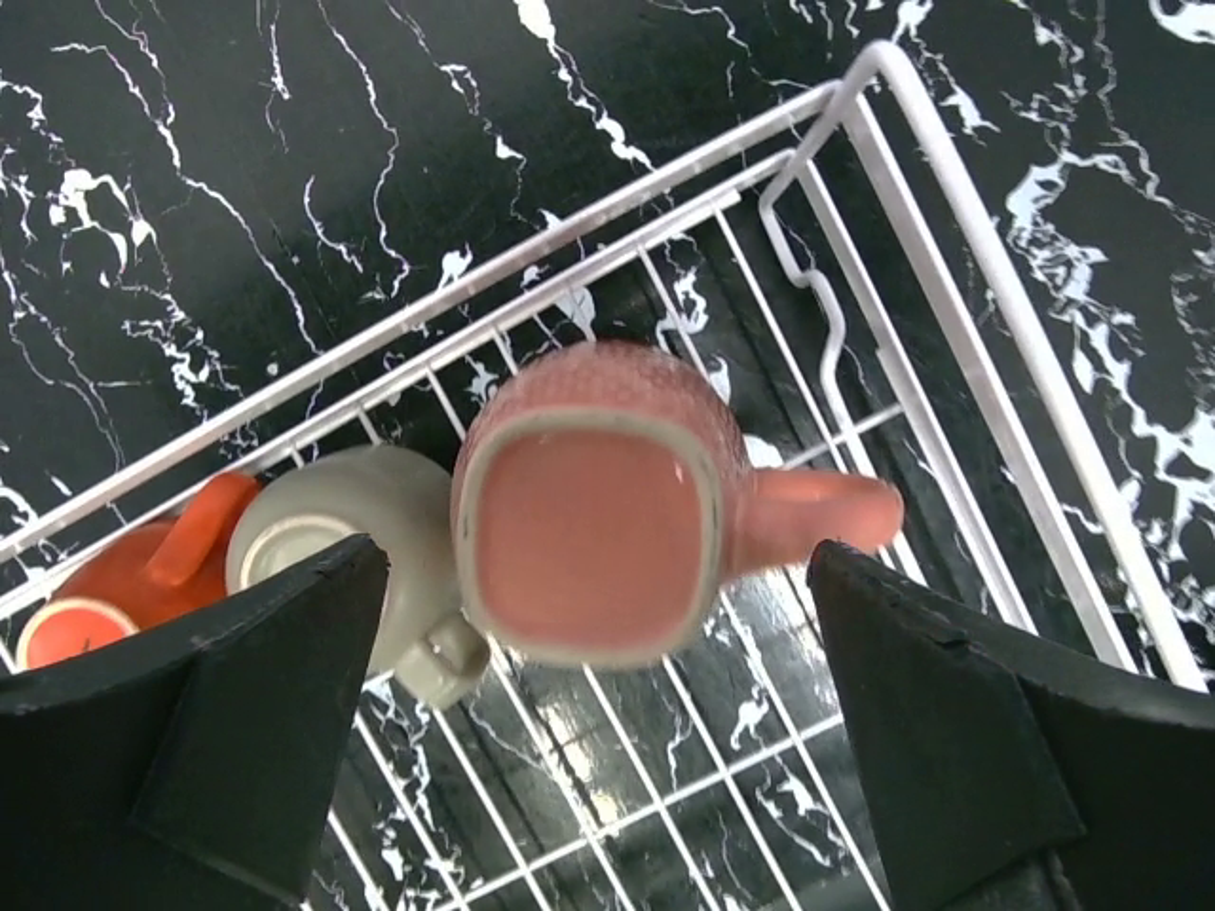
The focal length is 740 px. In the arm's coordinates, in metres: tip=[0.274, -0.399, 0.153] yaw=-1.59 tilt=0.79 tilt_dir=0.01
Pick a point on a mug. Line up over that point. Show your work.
Mug: pixel (382, 492)
Going straight down, the gripper lands at: (600, 558)
Gap right in the image ≈ -0.062 m
Gap up in the image ≈ 0.006 m
Image right, in the arm's axes = (cos(yaw), sin(yaw)) = (cos(-1.59), sin(-1.59)) = (-0.019, -1.000)
Image up, in the arm's axes = (-sin(yaw), cos(yaw)) = (1.000, -0.019)
Move = gap right × image right + gap up × image up = -0.062 × (-0.019, -1.000) + 0.006 × (1.000, -0.019) = (0.007, 0.062) m
Target = tip + move = (0.274, -0.399) + (0.007, 0.062) = (0.281, -0.337) m
Distance to move = √(0.007² + 0.062²) = 0.062 m
Lined up already (within 0.02 m)? 0.062 ≥ 0.02, so no
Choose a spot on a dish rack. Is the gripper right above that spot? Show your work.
Dish rack: pixel (407, 862)
Going straight down, the gripper lands at: (600, 558)
Gap right in the image ≈ -0.085 m
Gap up in the image ≈ -0.161 m
Image right, in the arm's axes = (cos(yaw), sin(yaw)) = (cos(-1.59), sin(-1.59)) = (-0.019, -1.000)
Image up, in the arm's axes = (-sin(yaw), cos(yaw)) = (1.000, -0.019)
Move = gap right × image right + gap up × image up = -0.085 × (-0.019, -1.000) + (-0.161) × (1.000, -0.019) = (-0.159, 0.088) m
Target = tip + move = (0.274, -0.399) + (-0.159, 0.088) = (0.115, -0.311) m
Distance to move = √((-0.159)² + 0.088²) = 0.182 m
Lined up (within 0.02 m)? 0.182 ≥ 0.02, so no
